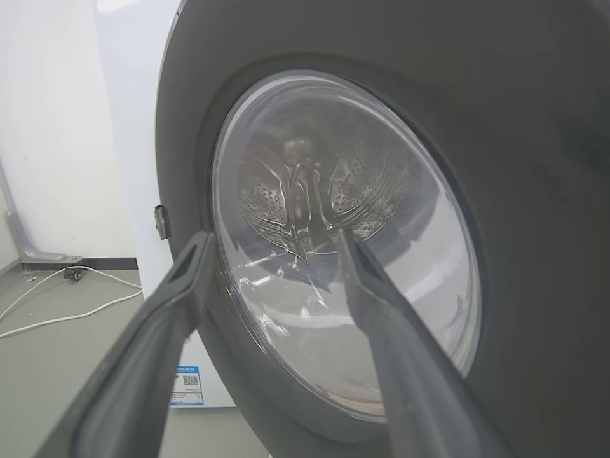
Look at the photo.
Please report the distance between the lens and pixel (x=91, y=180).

0.980 meters

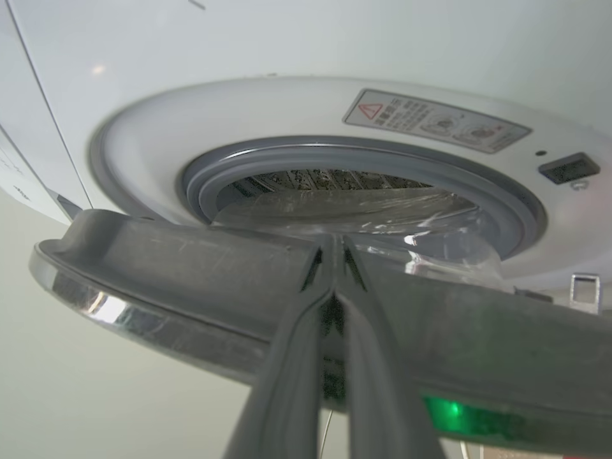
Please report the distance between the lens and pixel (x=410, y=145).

0.175 meters

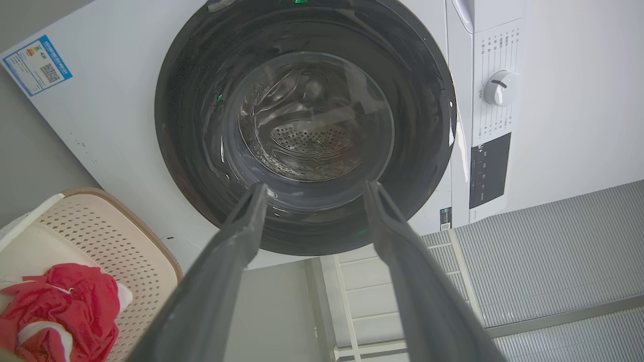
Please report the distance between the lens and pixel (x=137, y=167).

0.482 meters

